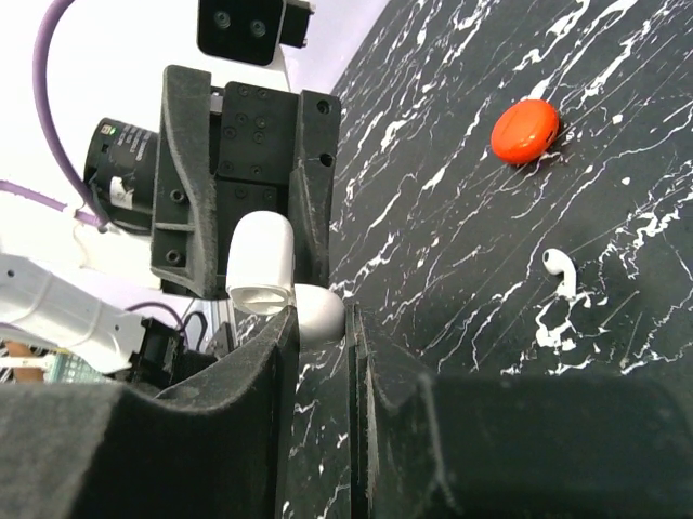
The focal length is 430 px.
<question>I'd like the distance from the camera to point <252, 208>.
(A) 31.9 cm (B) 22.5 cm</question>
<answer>(B)</answer>
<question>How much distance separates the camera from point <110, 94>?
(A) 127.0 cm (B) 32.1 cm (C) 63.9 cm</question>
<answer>(C)</answer>
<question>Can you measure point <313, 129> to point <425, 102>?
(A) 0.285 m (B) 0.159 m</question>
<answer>(A)</answer>
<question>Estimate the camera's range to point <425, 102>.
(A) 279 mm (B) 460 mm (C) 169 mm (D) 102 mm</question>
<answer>(B)</answer>
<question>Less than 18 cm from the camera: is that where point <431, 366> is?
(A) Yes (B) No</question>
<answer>(B)</answer>
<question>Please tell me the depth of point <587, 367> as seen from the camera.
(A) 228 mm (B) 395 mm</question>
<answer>(A)</answer>
